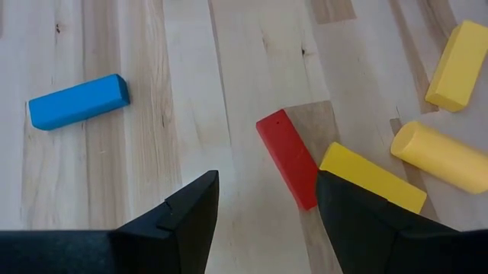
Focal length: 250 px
The gripper's remaining advance to be level with the yellow block seen at column 373, row 181 is 0.061 meters.
In the left-right direction, the red block seen at column 288, row 157 is displaced from the claw by 0.021 meters to the right.
The gap between the jaw tips and the yellow cylinder is about 0.137 meters.
The fingertips would draw level with the red block seen at column 288, row 157 after a forward move of 0.073 meters.
Measured left/right from the fingertips, the yellow block seen at column 373, row 181 sits 0.082 meters to the right.
